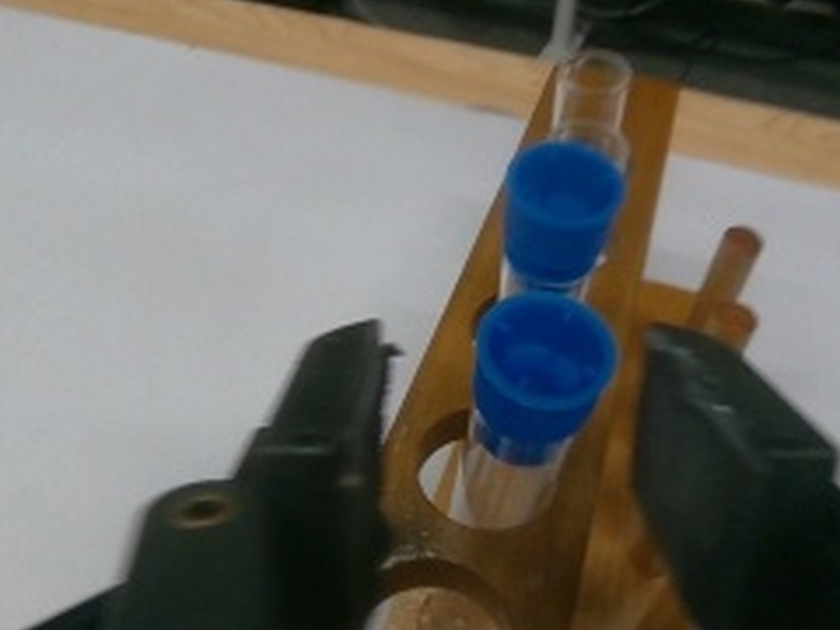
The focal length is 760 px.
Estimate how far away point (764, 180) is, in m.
0.326
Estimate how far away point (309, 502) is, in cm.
7.4
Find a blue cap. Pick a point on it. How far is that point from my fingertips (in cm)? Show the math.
Where the fingertips would meet: at (496, 404), depth ≈ 11.2 cm
Blue cap: at (565, 180), depth ≈ 10.7 cm
Ahead = object depth - fingertip depth = 10.7 - 11.2 = -0.5 cm
Right of the fingertips ≈ 0.9 cm
Down from the fingertips ≈ -3.2 cm
Straight-line distance = sqrt(ahead^2 + right^2 + down^2) = sqrt((-0.5)^2 + 0.9^2 + (-3.2)^2) = 3.4 cm
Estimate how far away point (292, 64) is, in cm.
41.6
